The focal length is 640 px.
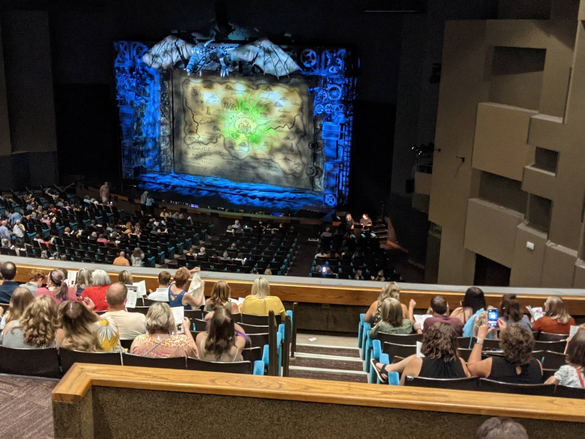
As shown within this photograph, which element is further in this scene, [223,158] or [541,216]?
[223,158]

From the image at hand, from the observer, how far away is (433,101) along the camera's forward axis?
15191 millimetres

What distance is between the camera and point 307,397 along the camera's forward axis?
2682 millimetres

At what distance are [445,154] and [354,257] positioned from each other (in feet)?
9.32

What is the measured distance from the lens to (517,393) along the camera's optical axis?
3.64 meters

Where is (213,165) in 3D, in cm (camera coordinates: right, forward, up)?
(-258, 2062, 176)

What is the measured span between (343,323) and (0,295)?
344 centimetres

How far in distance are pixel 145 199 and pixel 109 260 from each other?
23.8 feet

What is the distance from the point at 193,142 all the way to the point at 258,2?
16.0 ft

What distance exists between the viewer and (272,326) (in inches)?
169

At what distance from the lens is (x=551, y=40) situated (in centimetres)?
972

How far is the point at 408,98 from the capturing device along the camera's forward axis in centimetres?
1661

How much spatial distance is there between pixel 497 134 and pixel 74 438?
978 centimetres

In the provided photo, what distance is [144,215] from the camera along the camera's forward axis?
16.9 metres

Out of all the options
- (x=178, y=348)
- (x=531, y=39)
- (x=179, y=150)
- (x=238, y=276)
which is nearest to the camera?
(x=178, y=348)

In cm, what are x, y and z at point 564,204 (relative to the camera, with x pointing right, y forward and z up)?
(388, 948, 22)

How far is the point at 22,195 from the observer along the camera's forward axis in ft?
62.9

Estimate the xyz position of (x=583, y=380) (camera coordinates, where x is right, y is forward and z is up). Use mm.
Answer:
(1667, 3850, -925)

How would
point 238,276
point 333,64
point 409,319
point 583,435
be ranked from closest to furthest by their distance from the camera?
point 583,435 < point 409,319 < point 238,276 < point 333,64

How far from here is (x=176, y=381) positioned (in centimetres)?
276

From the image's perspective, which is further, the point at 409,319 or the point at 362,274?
the point at 362,274

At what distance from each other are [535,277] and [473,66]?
399 centimetres

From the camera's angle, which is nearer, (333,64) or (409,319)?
(409,319)
